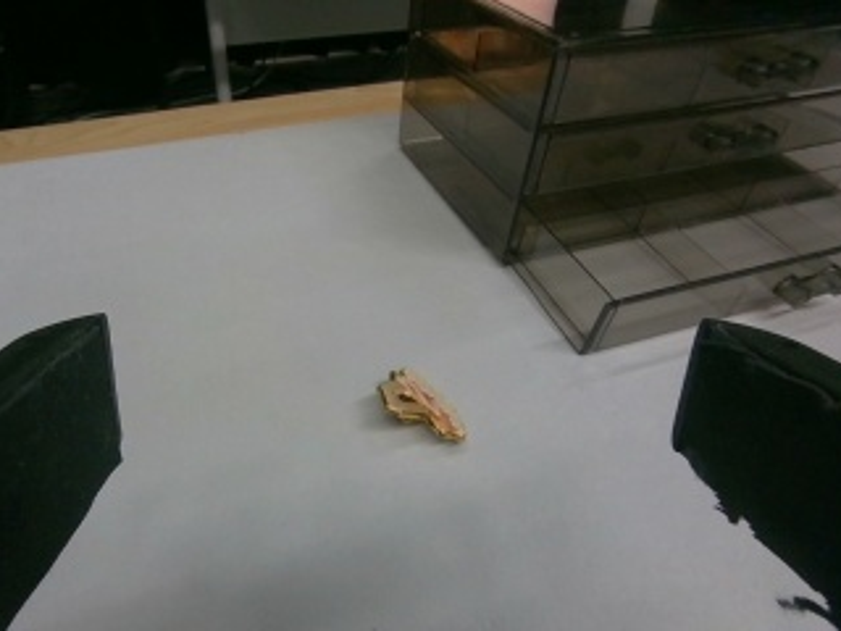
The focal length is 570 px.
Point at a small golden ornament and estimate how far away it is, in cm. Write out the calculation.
Pixel: (421, 403)
Endpoints: (388, 379), (450, 441)
Apparent size = sqrt((450 - 388)^2 + (441 - 379)^2) = 88 px
True size ≈ 3.2 cm
Depth = focal length * true size / apparent size = 570 * 3.2 / 88 = 20.7 cm
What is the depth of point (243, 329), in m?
0.252
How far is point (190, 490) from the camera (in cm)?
19.6
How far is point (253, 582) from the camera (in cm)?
17.4
